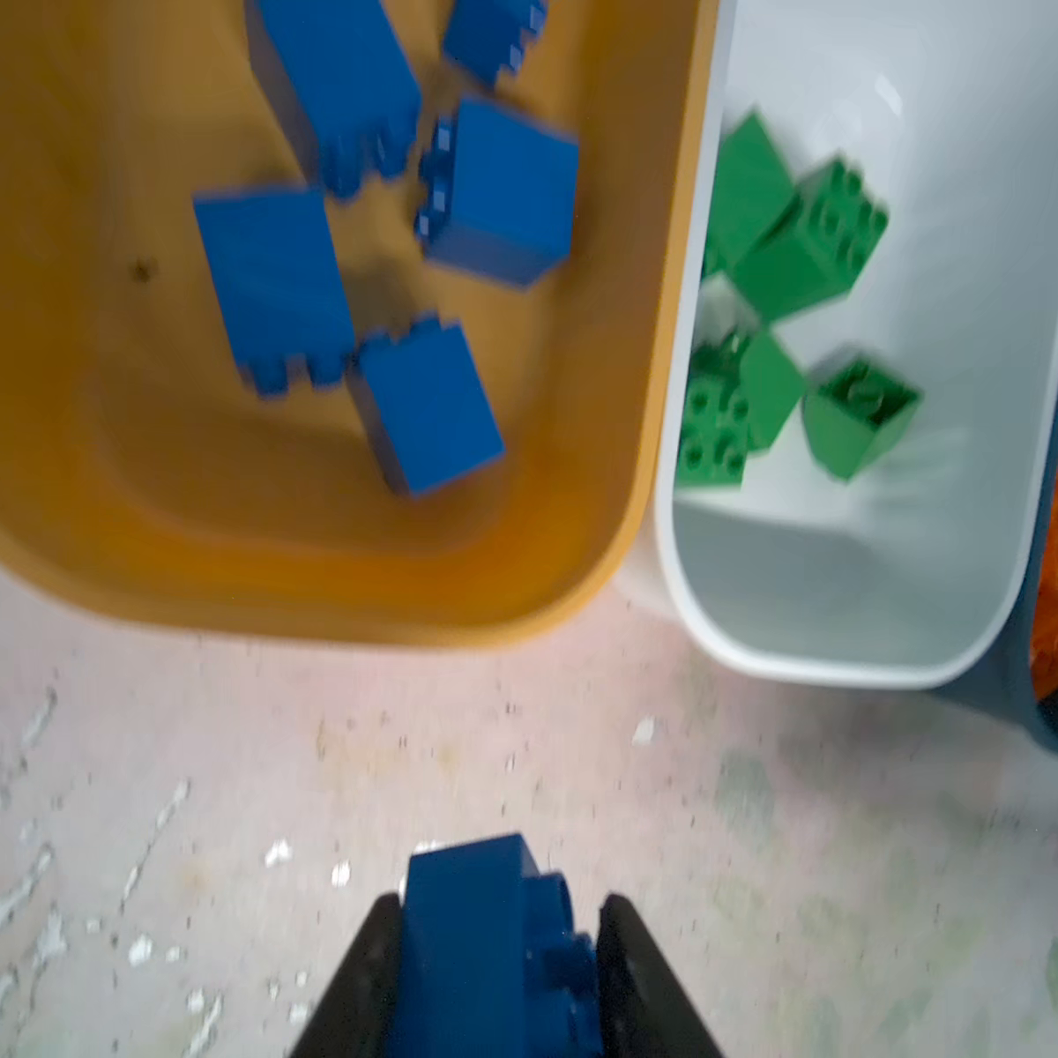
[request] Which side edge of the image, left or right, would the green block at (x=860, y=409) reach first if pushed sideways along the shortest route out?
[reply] right
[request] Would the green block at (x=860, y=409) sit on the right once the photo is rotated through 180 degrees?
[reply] no
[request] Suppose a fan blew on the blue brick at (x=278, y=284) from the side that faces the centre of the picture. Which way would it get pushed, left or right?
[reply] left
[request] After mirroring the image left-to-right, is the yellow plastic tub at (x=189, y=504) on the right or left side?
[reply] right
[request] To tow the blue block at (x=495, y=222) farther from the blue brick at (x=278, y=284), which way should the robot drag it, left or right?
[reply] right
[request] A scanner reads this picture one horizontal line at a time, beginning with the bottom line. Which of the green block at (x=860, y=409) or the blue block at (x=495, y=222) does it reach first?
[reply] the green block
